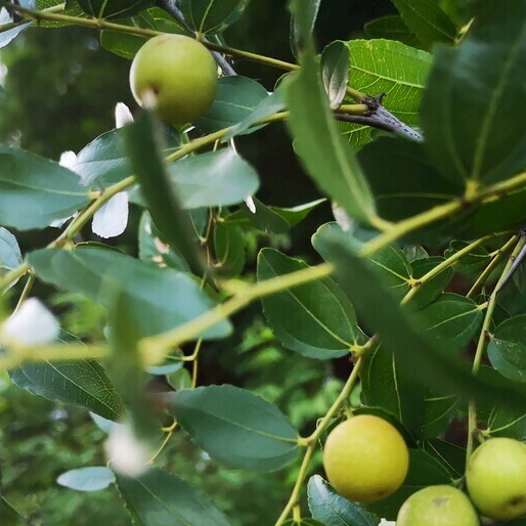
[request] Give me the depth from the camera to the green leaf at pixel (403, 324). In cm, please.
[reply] 17.0 centimetres
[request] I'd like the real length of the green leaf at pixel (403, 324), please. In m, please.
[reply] 0.050 metres
